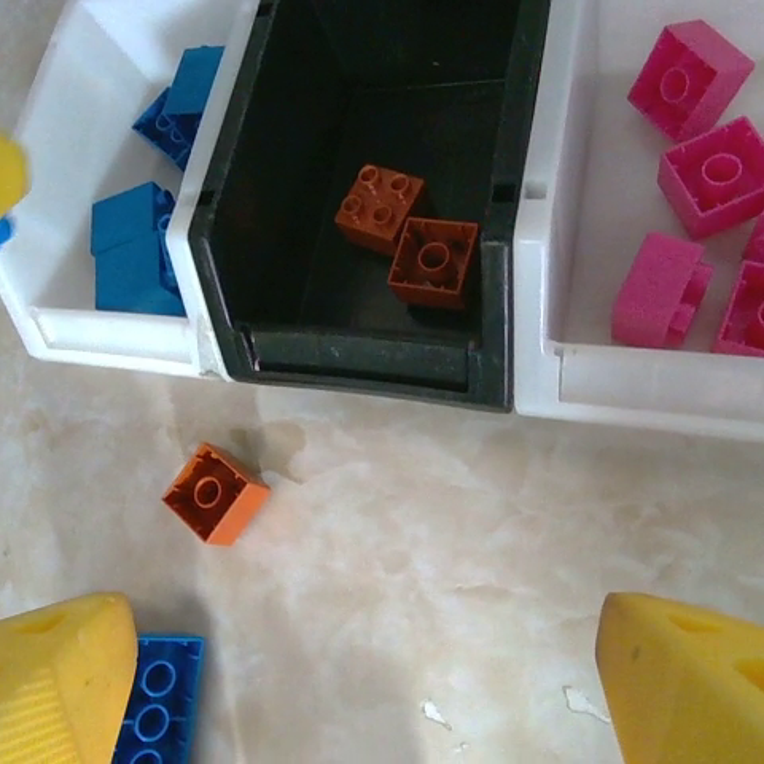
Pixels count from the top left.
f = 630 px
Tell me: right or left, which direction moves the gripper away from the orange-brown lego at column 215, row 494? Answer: right
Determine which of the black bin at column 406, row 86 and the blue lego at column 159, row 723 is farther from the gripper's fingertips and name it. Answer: black bin
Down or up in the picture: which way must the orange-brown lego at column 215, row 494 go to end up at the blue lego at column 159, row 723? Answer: down
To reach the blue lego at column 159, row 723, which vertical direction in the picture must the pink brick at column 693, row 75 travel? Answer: down
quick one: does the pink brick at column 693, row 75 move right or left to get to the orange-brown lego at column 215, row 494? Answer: left
